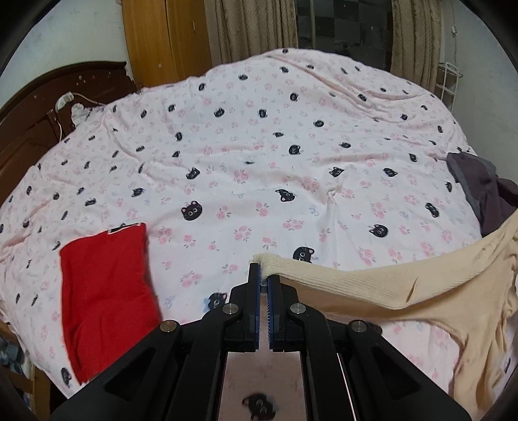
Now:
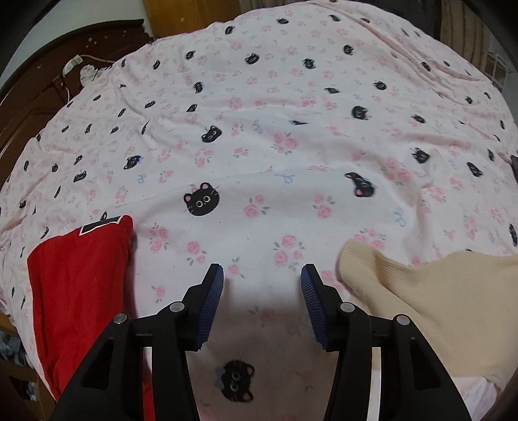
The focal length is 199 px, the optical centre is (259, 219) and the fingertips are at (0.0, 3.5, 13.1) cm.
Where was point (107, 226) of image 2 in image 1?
[131, 227]
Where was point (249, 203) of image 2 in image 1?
[219, 211]
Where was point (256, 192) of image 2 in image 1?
[223, 204]
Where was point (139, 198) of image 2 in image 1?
[147, 214]
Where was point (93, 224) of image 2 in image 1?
[119, 227]
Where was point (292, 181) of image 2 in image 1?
[243, 197]
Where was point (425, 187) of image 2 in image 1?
[331, 191]
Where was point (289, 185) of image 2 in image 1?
[241, 199]
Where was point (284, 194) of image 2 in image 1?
[239, 204]
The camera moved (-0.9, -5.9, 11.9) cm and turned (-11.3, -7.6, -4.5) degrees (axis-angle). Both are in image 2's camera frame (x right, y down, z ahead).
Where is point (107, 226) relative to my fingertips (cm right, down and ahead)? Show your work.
In image 1: (131, 227)
Lens distortion: too large to triangulate
Estimated depth ≈ 14.8 cm
Right of the camera ≈ -14.4 cm
Down from the camera ≈ 0.7 cm
From the fingertips = (right, down, depth) − fingertips = (-14.4, 0.7, 14.8) − (0.0, 3.5, 13.1) = (-14.4, -2.8, 1.7) cm
Between the fingers? no
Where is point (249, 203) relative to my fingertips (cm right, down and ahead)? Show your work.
In image 1: (219, 211)
Lens distortion: small
With the camera's turn undone = (219, 211) rotated by (11.3, 7.6, 4.5) degrees = (248, 169)
Shift in y = 169 − 203 = -34 px
Pixels from centre = 169 − 219 = -50 px
Depth = (focal length × move down − pixels from centre × move ahead) ÷ shift = (199 × (-5.9) − (-50) × 11.9) ÷ (-34) = (-1174.1 − (-595)) ÷ (-34) = -579.1 ÷ (-34) = 17.0 cm
Right of the camera = (x − centre x) × depth ÷ focal length = (249 − 259) × 17.0 ÷ 199 = -0.9 cm
Down from the camera = (y − centre y) × depth ÷ focal length = (203 − 219) × 17.0 ÷ 199 = -1.4 cm
From the fingertips = (right, down, depth) − fingertips = (-0.9, -1.4, 17.0) − (0.0, 3.5, 13.1) = (-0.9, -4.9, 3.9) cm
Between the fingers? no
